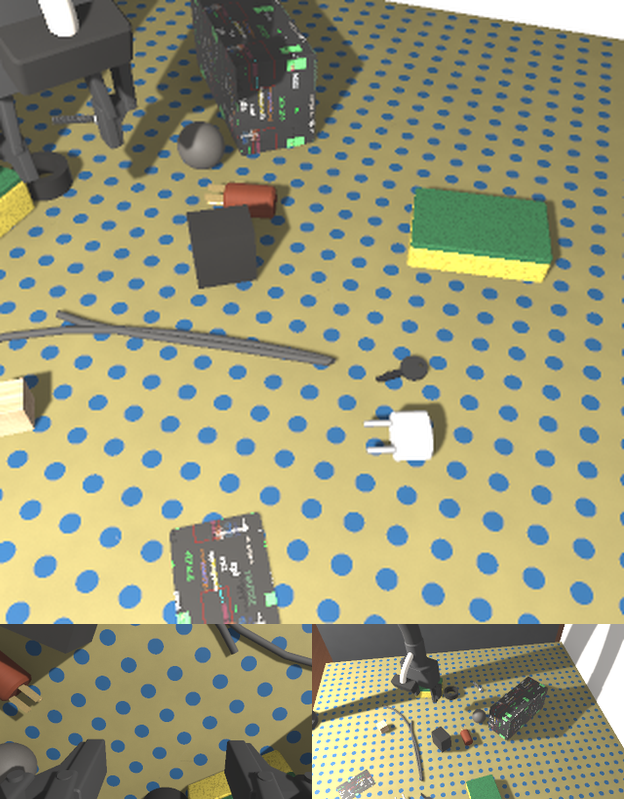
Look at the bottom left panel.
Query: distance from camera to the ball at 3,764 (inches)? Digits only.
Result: 8.2
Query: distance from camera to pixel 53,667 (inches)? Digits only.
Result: 8.3
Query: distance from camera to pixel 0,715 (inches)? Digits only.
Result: 9.1
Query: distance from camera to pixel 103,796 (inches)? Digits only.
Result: 10.2
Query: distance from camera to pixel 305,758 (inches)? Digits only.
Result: 9.0
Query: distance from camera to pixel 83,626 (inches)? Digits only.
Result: 6.4
